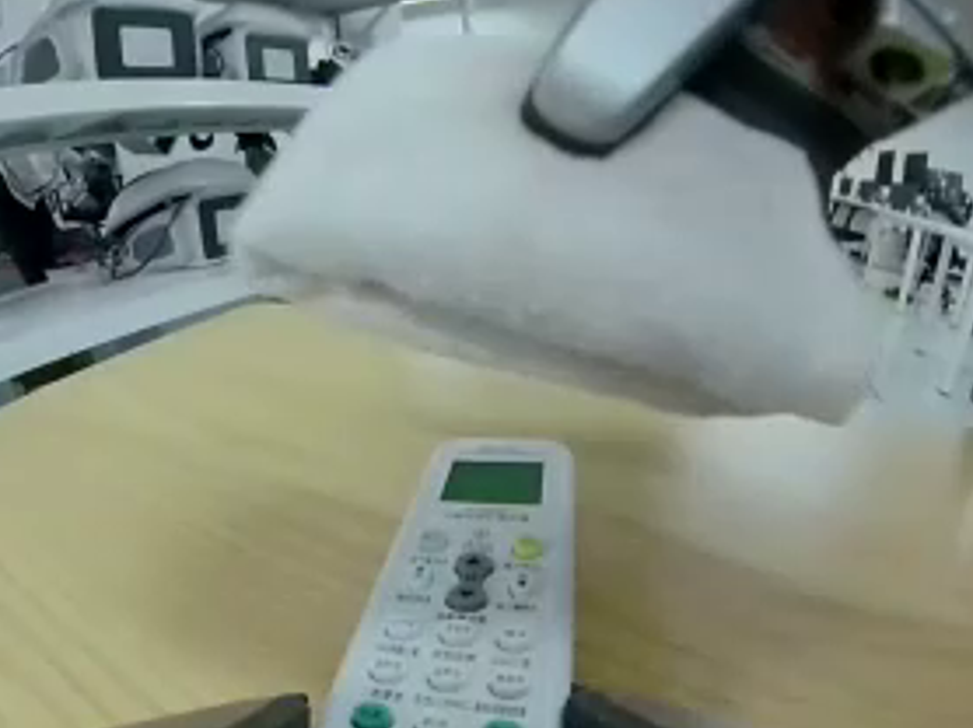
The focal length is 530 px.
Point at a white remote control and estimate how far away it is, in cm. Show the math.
Pixel: (449, 645)
Edges: (353, 642), (573, 660)
Span in pixels = √((573 - 353)² + (660 - 642)²) = 221 px
True span ≈ 4.4 cm
Depth = focal length · true span / span in pixels = 530 · 4.4 / 221 = 10.6 cm
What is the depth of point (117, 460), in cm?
22.6
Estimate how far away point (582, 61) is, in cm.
9.9
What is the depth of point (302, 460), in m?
0.220
